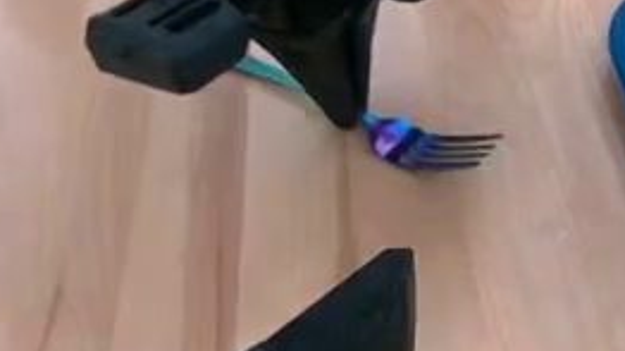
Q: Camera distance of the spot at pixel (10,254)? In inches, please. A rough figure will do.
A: Somewhere near 13 inches.
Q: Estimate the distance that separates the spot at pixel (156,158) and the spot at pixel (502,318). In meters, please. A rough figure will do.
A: Around 0.17 meters.
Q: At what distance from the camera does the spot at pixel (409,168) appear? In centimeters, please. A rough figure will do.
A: Roughly 34 centimeters.
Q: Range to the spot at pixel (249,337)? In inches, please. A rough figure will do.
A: It's about 11 inches away.
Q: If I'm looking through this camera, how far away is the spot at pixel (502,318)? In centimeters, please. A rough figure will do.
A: Estimated at 28 centimeters.
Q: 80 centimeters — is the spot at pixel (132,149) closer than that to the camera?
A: yes
